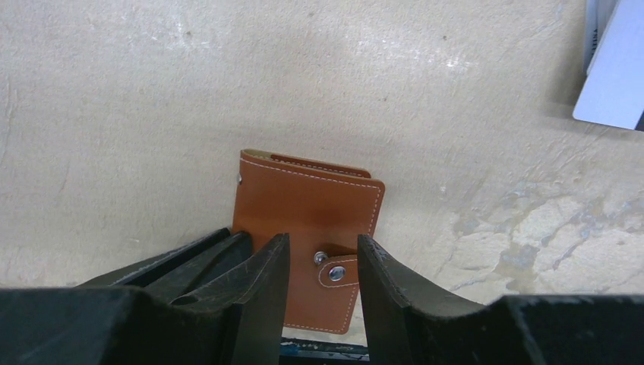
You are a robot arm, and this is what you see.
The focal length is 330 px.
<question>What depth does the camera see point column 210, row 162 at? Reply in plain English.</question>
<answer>Its depth is about 186 mm.</answer>
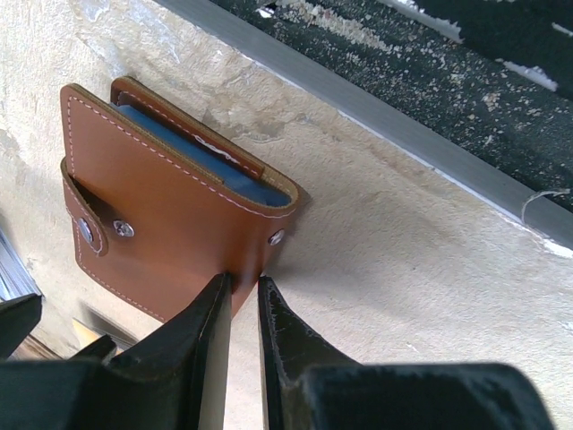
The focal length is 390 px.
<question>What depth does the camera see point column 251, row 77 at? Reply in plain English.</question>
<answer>Its depth is about 104 mm.</answer>
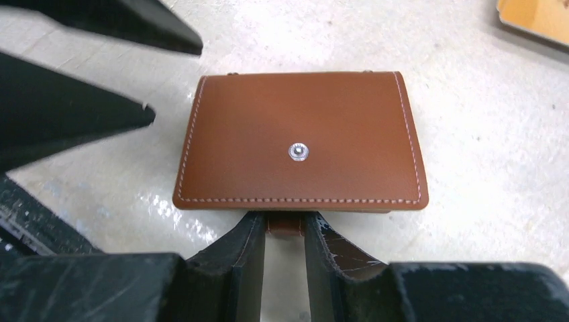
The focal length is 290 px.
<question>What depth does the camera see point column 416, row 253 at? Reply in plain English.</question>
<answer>Its depth is about 153 mm.</answer>
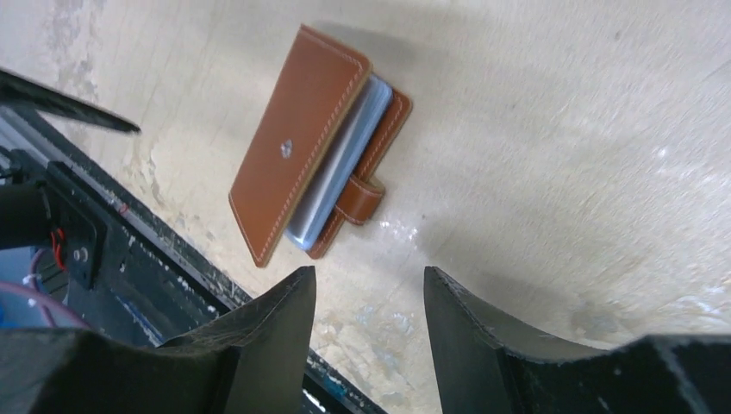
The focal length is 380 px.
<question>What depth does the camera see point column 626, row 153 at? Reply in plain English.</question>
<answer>Its depth is about 138 mm.</answer>
